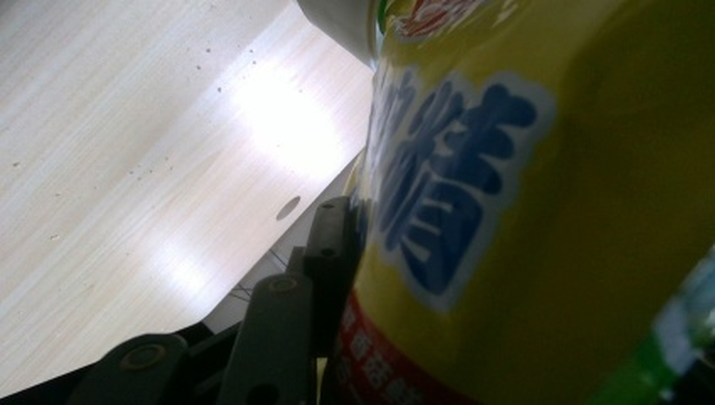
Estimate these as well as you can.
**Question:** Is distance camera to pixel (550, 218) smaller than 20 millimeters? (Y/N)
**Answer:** N

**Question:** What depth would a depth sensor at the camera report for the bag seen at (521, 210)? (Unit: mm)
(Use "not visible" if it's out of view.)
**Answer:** about 50 millimeters

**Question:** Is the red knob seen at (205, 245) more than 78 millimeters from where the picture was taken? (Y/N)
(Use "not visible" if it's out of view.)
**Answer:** not visible

